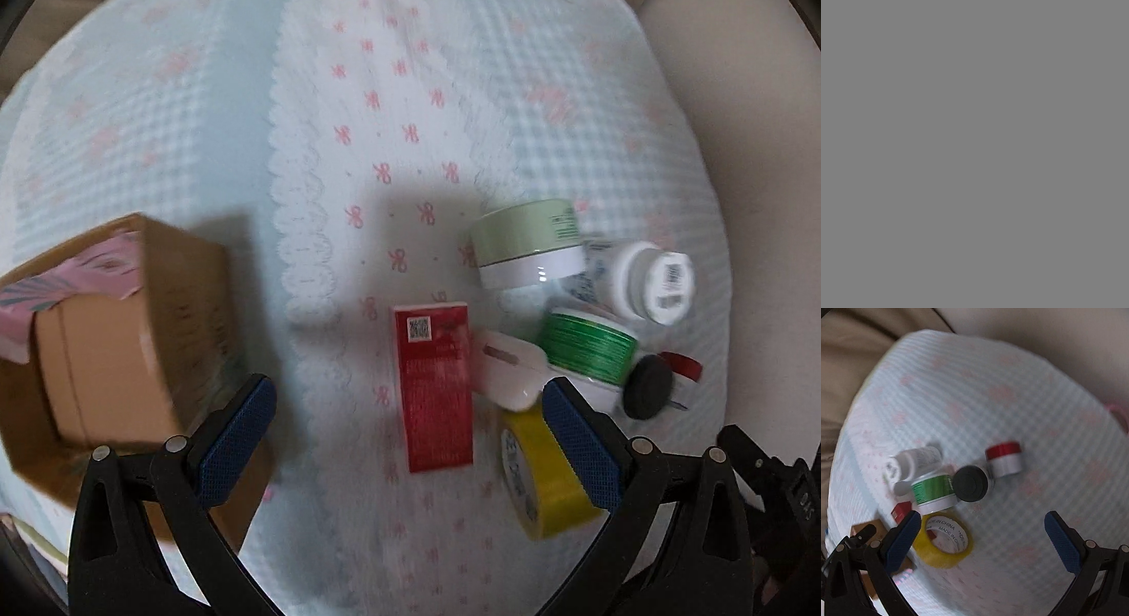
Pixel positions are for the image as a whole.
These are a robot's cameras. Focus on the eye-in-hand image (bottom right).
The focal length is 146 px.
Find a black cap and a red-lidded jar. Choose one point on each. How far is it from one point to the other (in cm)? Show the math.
Black cap: pixel (970, 483), depth: about 19.8 cm
Red-lidded jar: pixel (1005, 459), depth: about 18.4 cm
Gap across the image: about 5.6 cm
Depth gap = 19.8 - 18.4 = 1.4 cm
Distance = sqrt(gap across the image^2 + depth gap^2) = sqrt(5.6^2 + 1.4^2) = 5.8 cm
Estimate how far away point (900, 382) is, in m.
0.320
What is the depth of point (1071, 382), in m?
0.190
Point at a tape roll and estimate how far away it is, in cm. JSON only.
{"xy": [943, 542], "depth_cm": 22.8}
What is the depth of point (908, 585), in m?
0.301
